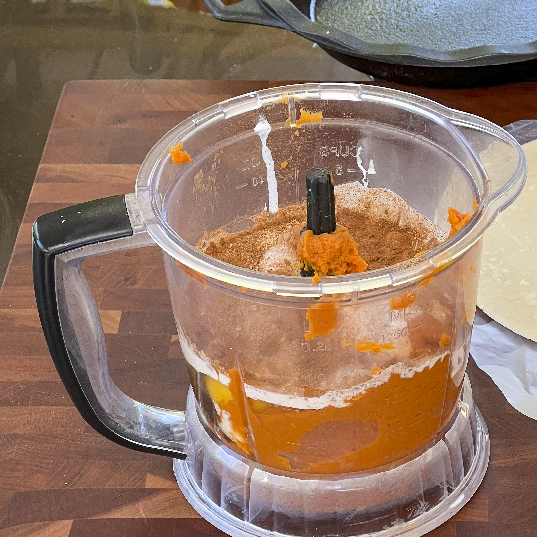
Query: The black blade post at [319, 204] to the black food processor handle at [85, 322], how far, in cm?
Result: The distance separating the black blade post at [319, 204] and the black food processor handle at [85, 322] is roughly 11 centimeters.
